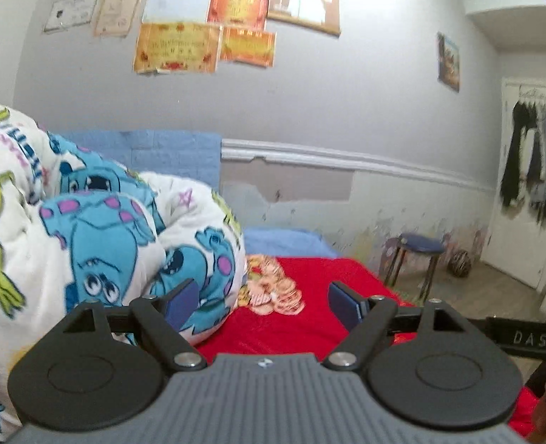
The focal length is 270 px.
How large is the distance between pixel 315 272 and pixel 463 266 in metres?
1.867

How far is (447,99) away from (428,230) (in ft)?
3.385

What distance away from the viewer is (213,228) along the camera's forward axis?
1.676 feet

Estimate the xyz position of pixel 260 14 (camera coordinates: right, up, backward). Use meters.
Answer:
(-0.052, 1.016, -1.003)

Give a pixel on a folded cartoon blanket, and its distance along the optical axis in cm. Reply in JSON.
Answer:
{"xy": [103, 249], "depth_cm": 31.2}

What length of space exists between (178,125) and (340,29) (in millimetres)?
1022

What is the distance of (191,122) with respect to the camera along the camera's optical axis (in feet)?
3.561

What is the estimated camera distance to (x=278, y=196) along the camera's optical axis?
1316 millimetres

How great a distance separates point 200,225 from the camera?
50.5 cm

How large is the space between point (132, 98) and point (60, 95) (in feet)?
1.303

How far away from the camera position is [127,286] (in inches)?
12.89

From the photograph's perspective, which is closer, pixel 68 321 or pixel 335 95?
pixel 68 321

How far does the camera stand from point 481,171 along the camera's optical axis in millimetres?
1886

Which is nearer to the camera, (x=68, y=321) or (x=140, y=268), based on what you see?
(x=68, y=321)

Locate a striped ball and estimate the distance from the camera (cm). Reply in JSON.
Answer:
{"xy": [461, 264], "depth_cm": 184.8}

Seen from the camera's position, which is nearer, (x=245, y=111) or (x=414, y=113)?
(x=245, y=111)

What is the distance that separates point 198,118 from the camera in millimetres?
1091

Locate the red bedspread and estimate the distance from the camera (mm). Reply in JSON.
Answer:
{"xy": [305, 323], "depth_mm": 557}

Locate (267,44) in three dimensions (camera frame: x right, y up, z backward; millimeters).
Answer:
(-23, 857, -1067)

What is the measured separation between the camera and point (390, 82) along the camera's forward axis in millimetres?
1334
